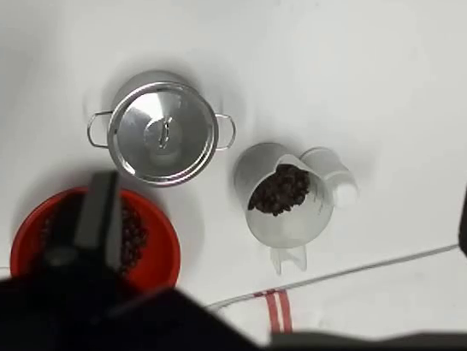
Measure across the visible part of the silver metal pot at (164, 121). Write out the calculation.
Real size ≈ 9.7 cm
Opposite edges: (125, 172), (196, 91)
Apparent size = √((196 − 125)² + (172 − 91)²) = 108 px
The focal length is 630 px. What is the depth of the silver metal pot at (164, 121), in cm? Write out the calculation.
Depth = focal length × real size ÷ apparent size = 630 × 9.7 ÷ 108 = 56.6 cm
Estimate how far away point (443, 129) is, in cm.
66.1
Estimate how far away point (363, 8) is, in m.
0.611
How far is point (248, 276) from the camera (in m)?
0.689
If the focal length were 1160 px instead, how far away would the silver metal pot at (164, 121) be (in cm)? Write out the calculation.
Depth = focal length × real size ÷ apparent size = 1160 × 9.7 ÷ 108 = 104.2 cm
